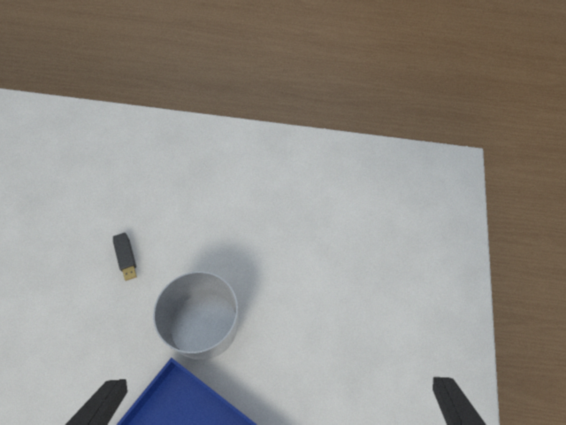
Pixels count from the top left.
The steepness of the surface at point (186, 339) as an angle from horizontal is 0 deg.
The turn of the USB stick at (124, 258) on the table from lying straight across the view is 69 deg.
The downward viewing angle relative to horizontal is 62 deg.
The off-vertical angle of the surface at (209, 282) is 4 deg.
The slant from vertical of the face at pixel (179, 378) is 90 deg.
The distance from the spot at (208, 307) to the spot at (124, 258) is 0.105 metres.
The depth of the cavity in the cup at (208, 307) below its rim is 0.051 metres.
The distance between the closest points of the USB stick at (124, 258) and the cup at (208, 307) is 0.055 metres.
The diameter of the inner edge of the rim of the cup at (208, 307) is 0.074 metres.
